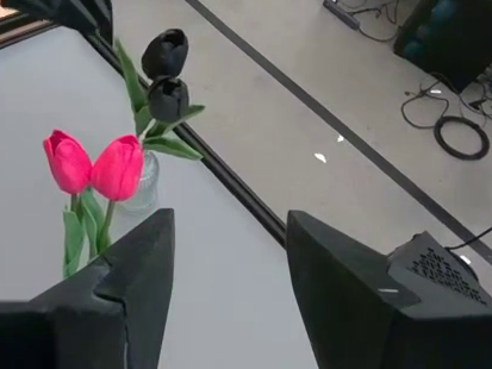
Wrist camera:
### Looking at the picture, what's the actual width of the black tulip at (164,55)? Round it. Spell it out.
four centimetres

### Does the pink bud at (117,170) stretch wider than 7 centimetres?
no

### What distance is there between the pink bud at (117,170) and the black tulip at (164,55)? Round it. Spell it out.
ten centimetres

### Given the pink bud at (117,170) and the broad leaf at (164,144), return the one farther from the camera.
the broad leaf

